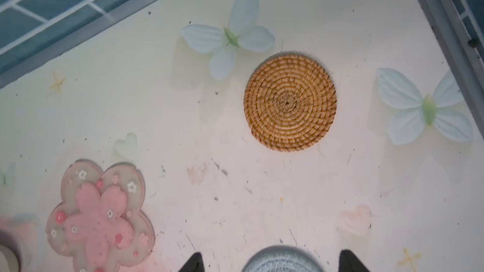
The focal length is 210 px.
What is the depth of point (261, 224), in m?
0.25
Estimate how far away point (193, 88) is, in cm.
27.3
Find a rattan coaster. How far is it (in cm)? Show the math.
Position in the image: (289, 101)
Edges: (290, 54), (290, 151)
Apparent size = 151 - 54 = 97 px
True size ≈ 11.0 cm
Distance from the camera = focal length · true size / apparent size = 210 · 11.0 / 97 = 23.8 cm
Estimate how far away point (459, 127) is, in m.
0.23
